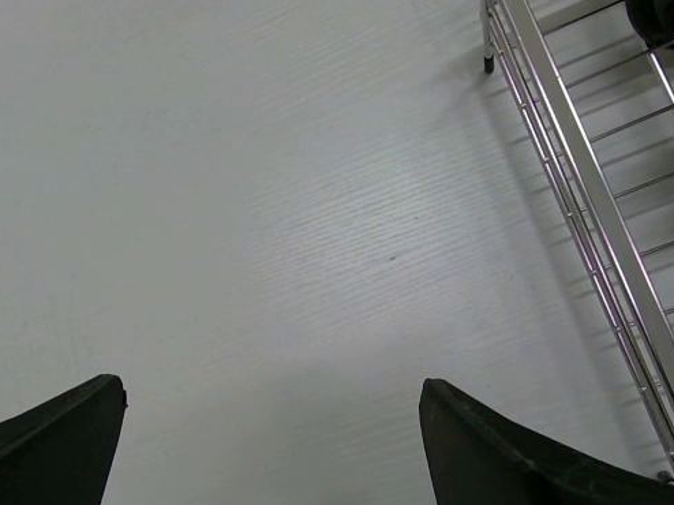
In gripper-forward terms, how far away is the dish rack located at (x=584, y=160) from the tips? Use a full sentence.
In the gripper's forward direction, the gap from the tips to the dish rack located at (x=584, y=160) measures 0.078 metres.
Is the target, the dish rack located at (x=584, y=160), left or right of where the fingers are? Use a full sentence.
Aligning the TCP with the dish rack located at (x=584, y=160) requires a shift to the right.
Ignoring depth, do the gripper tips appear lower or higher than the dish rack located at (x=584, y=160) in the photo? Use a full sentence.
In the photo, the gripper tips appear lower than the dish rack located at (x=584, y=160).
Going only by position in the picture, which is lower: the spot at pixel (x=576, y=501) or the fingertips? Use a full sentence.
In the picture, the spot at pixel (x=576, y=501) appears lower than the fingertips.
